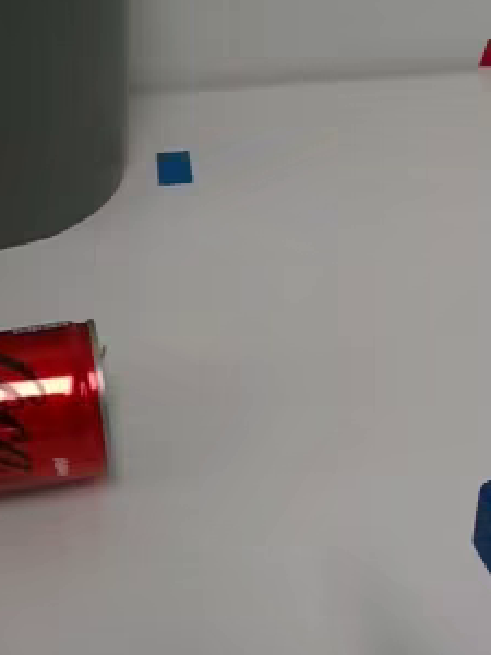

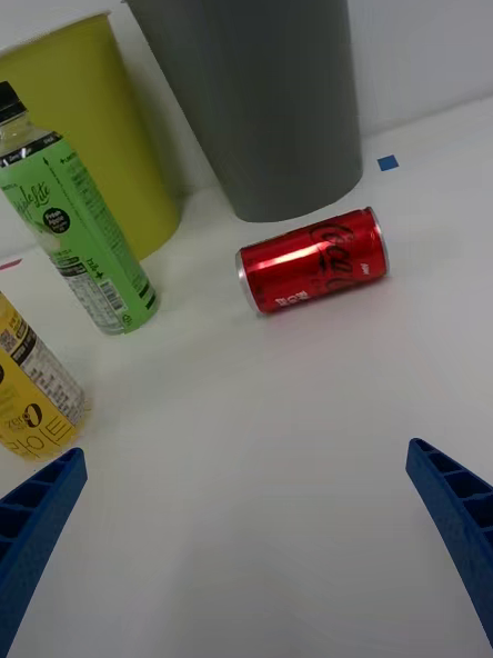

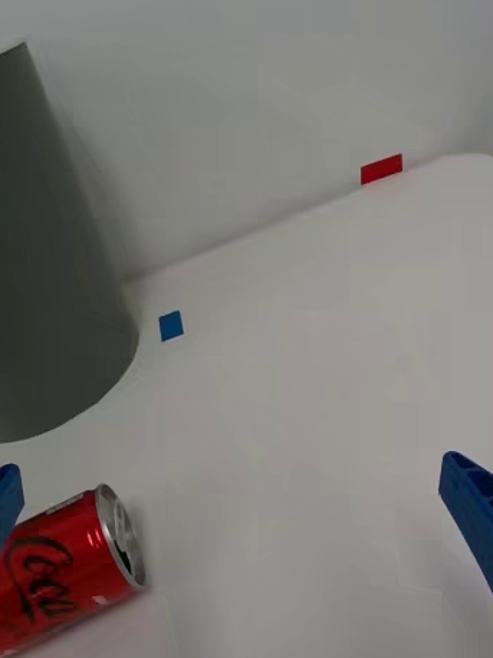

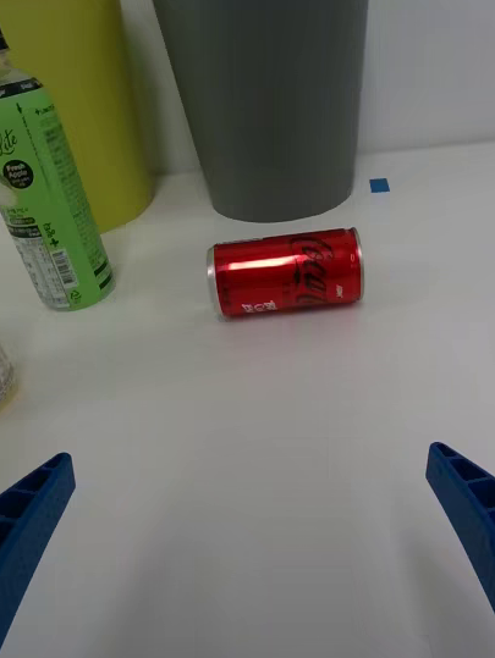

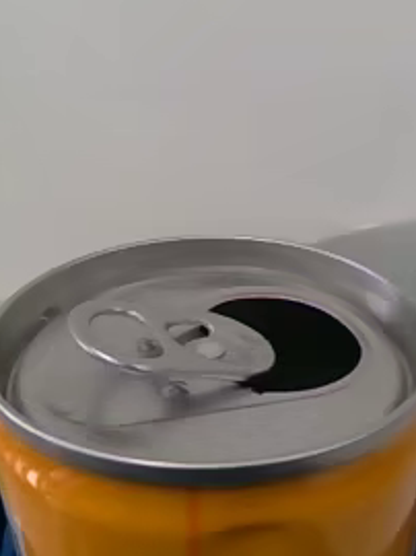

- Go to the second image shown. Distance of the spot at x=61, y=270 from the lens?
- 35.7 cm
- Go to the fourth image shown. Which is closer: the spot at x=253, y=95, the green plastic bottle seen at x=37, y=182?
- The green plastic bottle seen at x=37, y=182
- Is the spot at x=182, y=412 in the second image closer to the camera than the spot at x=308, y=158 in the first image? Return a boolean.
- True
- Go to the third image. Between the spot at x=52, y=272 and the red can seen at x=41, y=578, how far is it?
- 18.4 cm
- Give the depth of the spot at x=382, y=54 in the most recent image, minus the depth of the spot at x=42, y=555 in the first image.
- 9.0 cm
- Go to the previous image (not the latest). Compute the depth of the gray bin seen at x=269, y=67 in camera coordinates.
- 38.2 cm
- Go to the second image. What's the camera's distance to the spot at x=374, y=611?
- 17.0 cm
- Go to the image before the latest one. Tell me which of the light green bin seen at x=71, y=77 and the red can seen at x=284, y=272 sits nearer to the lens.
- The red can
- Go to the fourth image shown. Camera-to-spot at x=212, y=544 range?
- 21.8 cm
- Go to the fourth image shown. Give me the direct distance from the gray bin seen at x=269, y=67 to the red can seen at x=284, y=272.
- 18.5 cm
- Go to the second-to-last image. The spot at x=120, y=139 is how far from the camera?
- 47.8 cm
